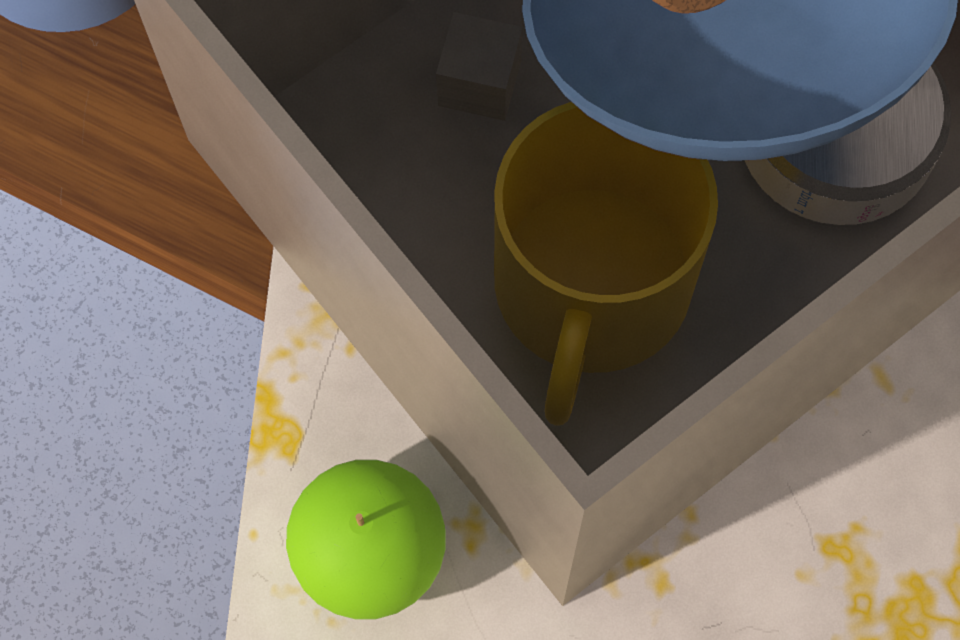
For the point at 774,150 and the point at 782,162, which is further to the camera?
the point at 782,162

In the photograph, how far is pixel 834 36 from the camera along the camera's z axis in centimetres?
66.7

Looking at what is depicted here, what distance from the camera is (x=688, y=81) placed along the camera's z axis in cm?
66.2

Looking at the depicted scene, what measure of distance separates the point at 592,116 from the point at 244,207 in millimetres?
187

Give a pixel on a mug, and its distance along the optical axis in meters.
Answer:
(598,243), 0.729 meters

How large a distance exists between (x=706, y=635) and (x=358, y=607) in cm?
14.1

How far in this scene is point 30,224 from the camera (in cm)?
172.3

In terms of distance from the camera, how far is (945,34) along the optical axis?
2.012ft

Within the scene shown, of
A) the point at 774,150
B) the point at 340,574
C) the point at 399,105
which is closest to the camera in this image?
the point at 774,150

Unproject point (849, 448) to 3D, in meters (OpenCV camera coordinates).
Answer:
(0.152, 0.053, 0.706)

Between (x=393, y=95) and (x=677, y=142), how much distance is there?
0.20 metres

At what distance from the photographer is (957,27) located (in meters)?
0.77

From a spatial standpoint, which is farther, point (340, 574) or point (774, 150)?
point (340, 574)

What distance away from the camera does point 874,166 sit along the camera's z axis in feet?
2.32

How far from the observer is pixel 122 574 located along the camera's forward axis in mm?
1606

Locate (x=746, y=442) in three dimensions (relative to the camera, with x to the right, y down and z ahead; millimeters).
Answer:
(102, 47, 658)

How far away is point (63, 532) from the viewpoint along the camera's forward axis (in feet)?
5.31

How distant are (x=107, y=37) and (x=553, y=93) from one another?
20.2 centimetres
